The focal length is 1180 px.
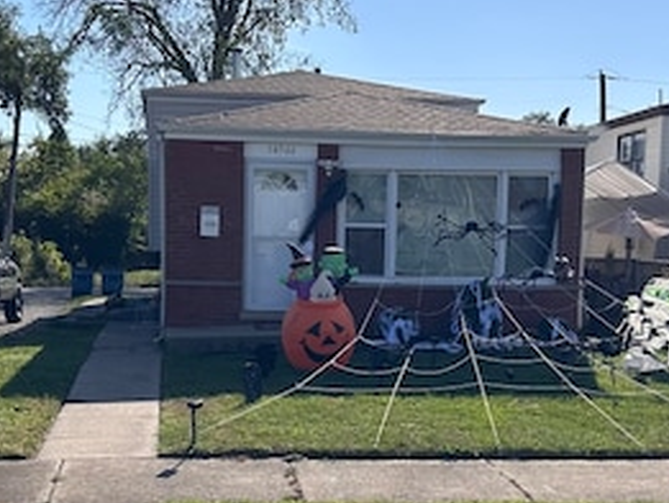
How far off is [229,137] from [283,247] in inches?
66.0

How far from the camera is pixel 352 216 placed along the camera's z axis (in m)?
16.3

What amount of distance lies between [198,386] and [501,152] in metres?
6.16

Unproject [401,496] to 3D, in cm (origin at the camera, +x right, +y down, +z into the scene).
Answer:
(45, 164, 777)

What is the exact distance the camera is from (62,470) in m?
8.45

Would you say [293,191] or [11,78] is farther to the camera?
[11,78]

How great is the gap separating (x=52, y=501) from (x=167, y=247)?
28.6 ft

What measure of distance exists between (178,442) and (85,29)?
37.7 meters

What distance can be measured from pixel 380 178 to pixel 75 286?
1657 cm

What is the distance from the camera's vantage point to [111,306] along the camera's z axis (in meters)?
24.9

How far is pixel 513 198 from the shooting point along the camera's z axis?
16675mm

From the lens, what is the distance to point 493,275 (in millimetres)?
16506

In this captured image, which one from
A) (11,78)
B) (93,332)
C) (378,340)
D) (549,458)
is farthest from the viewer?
(11,78)

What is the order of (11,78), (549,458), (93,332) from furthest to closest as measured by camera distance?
(11,78) > (93,332) > (549,458)

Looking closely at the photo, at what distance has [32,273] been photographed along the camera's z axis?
39485 millimetres

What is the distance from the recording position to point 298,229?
1628 cm

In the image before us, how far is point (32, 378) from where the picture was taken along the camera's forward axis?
13268mm

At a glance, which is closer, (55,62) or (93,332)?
(93,332)

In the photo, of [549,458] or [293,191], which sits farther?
[293,191]

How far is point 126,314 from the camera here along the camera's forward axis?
23179 millimetres

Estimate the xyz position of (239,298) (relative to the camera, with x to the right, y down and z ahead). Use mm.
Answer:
(-1312, 663, 16254)

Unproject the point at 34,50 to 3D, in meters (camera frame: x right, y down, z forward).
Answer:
(-8.00, -5.32, 31.87)

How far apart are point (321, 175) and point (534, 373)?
426cm
